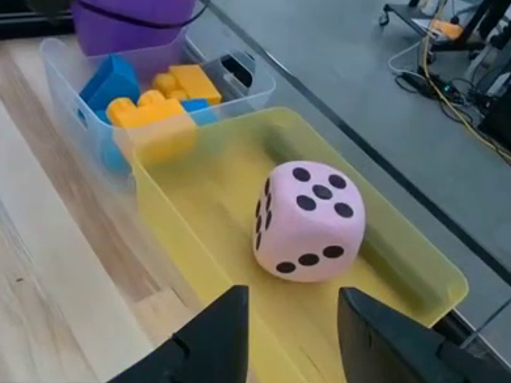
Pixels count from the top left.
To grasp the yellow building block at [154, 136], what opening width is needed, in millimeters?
67 mm or so.
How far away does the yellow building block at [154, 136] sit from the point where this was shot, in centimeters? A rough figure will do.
I'd say 36 cm.
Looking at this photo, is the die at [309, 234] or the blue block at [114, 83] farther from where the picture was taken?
The blue block, by depth.
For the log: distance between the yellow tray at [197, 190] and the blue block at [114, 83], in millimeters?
They're about 135 mm apart.
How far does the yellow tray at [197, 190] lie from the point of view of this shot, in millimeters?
It's about 426 mm away.
